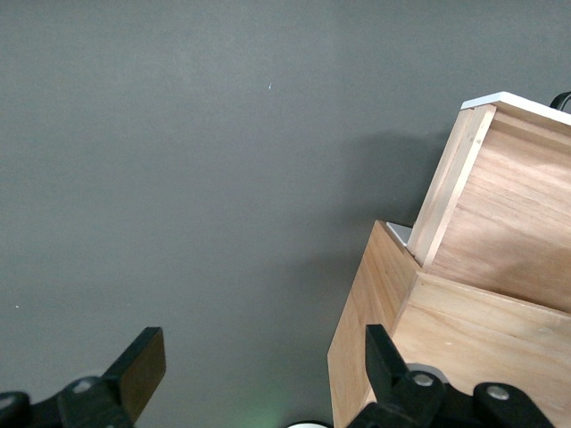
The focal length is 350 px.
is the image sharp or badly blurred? fairly sharp, slightly dim
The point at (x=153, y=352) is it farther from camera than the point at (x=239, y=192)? nope
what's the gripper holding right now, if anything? nothing, jaws are open
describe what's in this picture Two black gripper fingers are at the bottom of the frame over a plain grey surface, with a light wooden box-like structure with white edging on the right.
